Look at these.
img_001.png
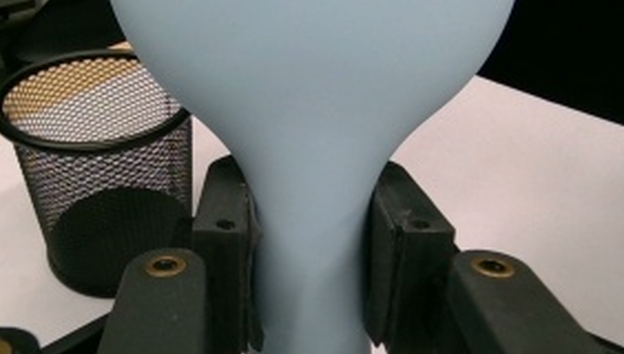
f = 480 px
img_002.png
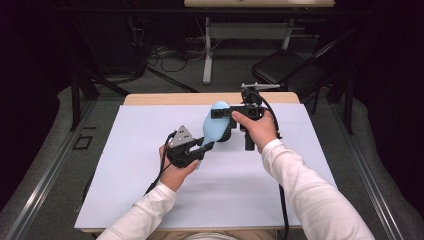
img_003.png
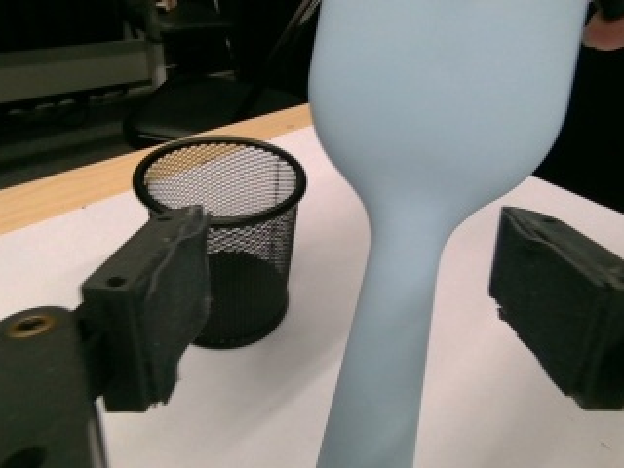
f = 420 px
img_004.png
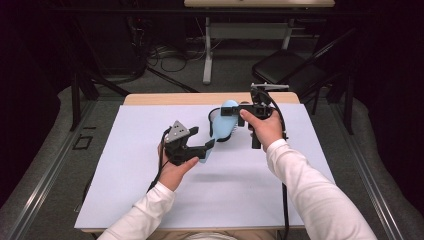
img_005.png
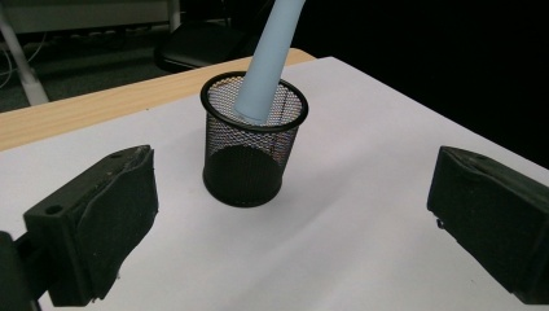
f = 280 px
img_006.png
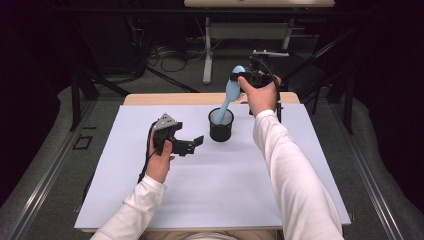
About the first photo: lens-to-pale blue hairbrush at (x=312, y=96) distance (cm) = 8.3
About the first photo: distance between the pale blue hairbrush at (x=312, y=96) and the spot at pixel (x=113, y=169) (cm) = 13.5
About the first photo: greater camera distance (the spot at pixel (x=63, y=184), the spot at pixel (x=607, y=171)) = spot at pixel (x=607, y=171)
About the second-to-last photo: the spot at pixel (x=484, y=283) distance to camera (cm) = 25.7
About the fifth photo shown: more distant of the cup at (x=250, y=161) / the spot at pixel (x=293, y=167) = spot at pixel (x=293, y=167)
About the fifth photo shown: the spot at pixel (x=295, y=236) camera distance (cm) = 25.9
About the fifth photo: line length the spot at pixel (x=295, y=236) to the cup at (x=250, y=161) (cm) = 8.4
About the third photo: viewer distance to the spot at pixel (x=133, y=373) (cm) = 7.4
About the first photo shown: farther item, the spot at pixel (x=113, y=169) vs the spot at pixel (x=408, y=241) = spot at pixel (x=113, y=169)
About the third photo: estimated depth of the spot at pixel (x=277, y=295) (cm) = 25.9
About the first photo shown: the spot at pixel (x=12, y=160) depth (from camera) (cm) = 31.3
